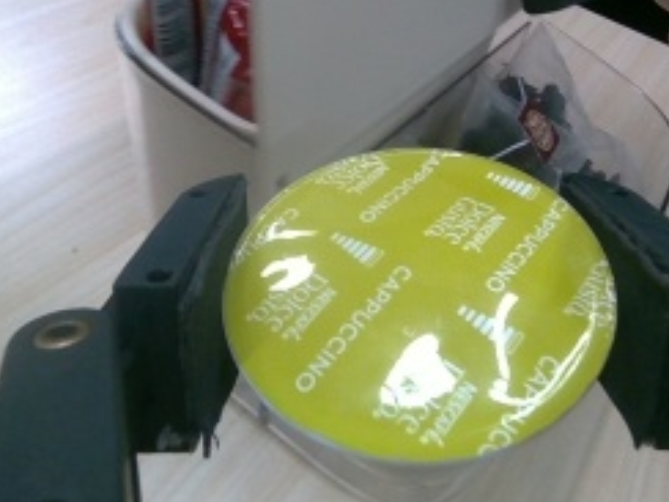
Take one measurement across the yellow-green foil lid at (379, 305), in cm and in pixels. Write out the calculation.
True size ~ 4.9 cm
Edges: (226, 305), (612, 305)
Apparent size = 612 - 226 = 386 px
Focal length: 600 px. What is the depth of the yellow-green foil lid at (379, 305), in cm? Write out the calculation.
Depth = focal length * true size / apparent size = 600 * 4.9 / 386 = 7.6 cm
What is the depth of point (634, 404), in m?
0.077
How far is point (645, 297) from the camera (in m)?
0.075
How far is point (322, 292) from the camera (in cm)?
7.5
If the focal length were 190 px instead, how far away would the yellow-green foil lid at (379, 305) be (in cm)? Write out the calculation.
Depth = focal length * true size / apparent size = 190 * 4.9 / 386 = 2.4 cm
